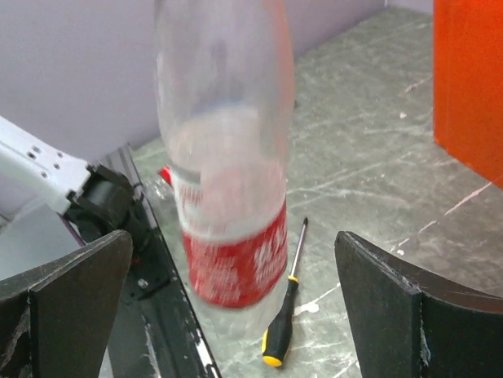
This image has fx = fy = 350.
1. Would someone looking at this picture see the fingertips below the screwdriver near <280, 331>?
No.
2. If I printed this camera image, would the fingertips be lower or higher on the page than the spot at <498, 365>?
Higher.
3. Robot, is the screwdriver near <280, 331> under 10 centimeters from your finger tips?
No.
